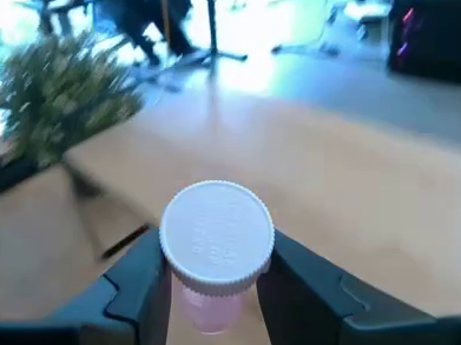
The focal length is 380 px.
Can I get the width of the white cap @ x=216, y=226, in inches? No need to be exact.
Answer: 1in
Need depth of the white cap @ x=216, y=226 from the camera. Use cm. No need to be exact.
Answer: 8cm
